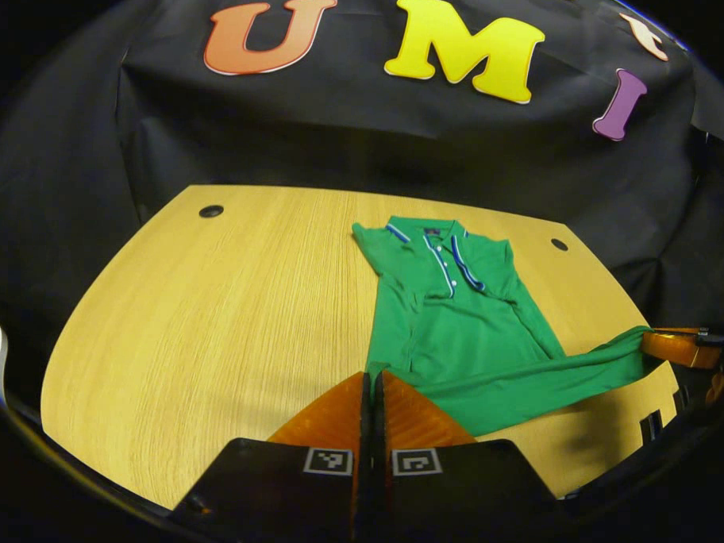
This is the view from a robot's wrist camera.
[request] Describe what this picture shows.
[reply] Seen from a gripper with orange fingers, a green polo shirt is spread on a light wooden table while another gripper at the right holds part of it, with colourful letters on a black backdrop behind.
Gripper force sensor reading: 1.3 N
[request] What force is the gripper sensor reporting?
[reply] The gripper force sensor reports 1.3 N.
[request] Okay, the surface at [525, 375] versus the shirt seen at [460, 333]: which one's closer to the camera?
[reply] The surface at [525, 375].
[request] Camera-to-surface at [467, 267] range? (Unit: inches)
[reply] ~14.7 inches.
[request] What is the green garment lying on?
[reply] A wooden table
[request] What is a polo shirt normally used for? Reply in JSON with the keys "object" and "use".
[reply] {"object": "polo shirt", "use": "worn as clothing on the upper body"}
